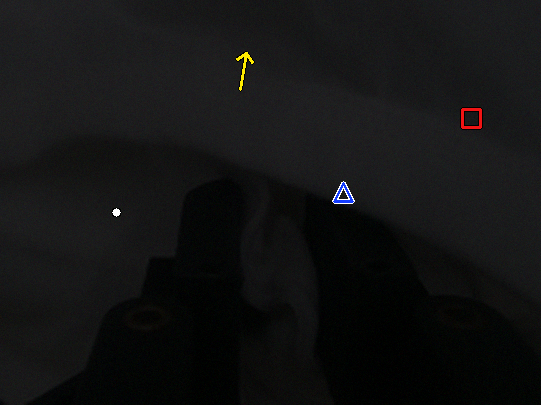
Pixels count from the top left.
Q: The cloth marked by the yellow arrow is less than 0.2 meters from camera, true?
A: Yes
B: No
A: A: Yes
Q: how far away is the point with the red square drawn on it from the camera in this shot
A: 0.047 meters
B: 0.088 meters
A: B: 0.088 meters
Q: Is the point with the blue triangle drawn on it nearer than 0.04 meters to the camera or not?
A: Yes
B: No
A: B: No
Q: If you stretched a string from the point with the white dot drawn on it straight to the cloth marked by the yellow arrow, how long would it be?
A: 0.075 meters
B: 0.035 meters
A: B: 0.035 meters
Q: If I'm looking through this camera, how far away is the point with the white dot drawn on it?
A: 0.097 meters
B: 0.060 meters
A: A: 0.097 meters
